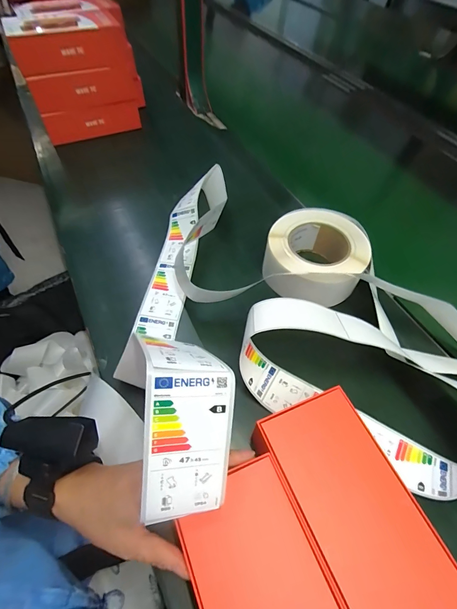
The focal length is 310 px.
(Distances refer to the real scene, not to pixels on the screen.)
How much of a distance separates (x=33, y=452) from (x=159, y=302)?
22.2 cm

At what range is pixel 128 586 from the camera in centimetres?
32.5

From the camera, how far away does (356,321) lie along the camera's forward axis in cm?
36.2

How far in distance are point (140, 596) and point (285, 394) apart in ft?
0.87

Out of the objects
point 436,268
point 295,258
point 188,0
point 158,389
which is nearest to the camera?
point 158,389

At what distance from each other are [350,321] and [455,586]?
0.23 metres

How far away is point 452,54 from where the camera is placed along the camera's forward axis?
1037 millimetres

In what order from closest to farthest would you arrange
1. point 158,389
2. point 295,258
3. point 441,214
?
point 158,389
point 295,258
point 441,214

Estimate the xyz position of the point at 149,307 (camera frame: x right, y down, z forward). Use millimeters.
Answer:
(-104, 4, 413)

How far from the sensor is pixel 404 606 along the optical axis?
21.6 centimetres

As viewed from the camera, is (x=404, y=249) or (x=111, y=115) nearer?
(x=111, y=115)

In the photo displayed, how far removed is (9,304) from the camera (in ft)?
1.90

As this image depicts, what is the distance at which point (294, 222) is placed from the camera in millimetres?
440

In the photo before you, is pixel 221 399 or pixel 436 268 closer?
pixel 221 399

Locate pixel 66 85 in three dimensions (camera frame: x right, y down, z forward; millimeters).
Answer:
(-279, -378, 556)

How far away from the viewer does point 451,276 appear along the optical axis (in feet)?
6.22

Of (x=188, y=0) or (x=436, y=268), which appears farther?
(x=436, y=268)

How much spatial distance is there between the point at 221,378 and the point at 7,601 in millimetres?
167

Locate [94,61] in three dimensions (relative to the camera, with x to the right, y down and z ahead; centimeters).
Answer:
(-22.8, -41.4, 55.0)

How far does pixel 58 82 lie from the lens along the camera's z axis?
553 mm

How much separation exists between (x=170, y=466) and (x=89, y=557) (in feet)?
0.75

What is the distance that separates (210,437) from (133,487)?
96 millimetres

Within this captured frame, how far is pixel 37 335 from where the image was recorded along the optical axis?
2.082ft
